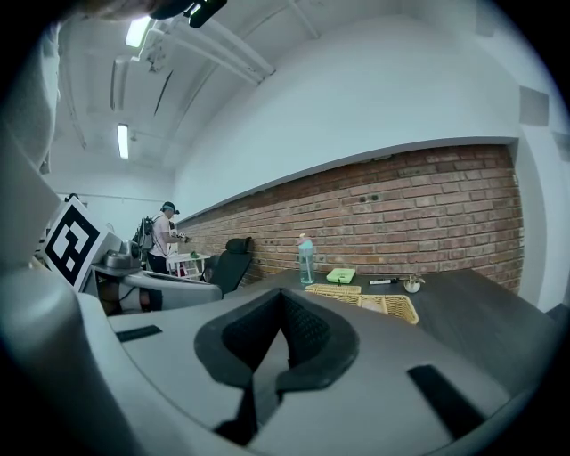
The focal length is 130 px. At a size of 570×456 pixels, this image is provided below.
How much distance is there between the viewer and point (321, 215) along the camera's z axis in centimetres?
88.9

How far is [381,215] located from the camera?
668mm

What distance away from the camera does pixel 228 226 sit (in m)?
1.549

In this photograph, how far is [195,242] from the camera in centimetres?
228.9

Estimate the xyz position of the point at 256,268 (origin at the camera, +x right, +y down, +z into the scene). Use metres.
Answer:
(-0.279, 0.424, 1.253)

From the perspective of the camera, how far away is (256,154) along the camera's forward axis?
1085mm

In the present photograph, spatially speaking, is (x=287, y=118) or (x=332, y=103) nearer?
(x=332, y=103)

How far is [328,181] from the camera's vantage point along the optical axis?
2.816ft

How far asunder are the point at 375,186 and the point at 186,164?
3.520 metres

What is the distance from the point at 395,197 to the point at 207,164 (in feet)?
7.266

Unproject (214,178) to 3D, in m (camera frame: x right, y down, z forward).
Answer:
(-0.900, -0.591, 1.552)

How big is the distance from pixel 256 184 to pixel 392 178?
3.160 feet

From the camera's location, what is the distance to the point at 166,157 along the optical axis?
2.672 meters

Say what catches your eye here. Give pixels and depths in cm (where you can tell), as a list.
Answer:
- box [390, 306]: 26.6 cm
- person [164, 234]

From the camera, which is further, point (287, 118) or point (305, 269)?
point (287, 118)

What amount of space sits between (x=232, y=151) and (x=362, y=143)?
1.270 m

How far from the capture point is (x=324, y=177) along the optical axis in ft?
2.858

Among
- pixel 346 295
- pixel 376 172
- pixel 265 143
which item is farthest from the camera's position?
pixel 265 143
